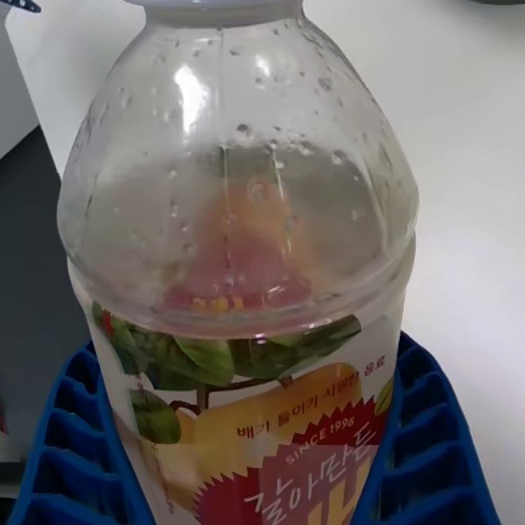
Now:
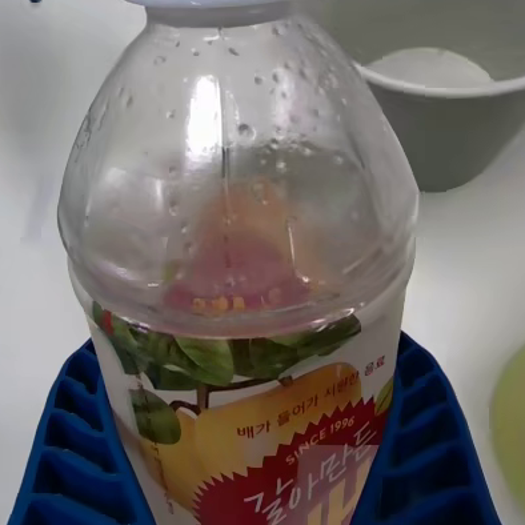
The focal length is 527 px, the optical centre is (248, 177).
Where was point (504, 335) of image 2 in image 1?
out of view
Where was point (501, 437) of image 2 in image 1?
out of view
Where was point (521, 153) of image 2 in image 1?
out of view
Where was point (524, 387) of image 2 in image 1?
out of view
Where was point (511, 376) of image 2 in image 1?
out of view
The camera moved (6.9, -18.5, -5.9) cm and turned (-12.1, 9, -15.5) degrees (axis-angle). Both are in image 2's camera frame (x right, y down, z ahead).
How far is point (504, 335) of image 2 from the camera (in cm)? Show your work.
Same point in image 1: out of view, so can't triangulate
Estimated depth ≈ 42.5 cm
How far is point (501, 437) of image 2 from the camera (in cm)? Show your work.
Same point in image 1: out of view, so can't triangulate
Estimated depth ≈ 38.9 cm
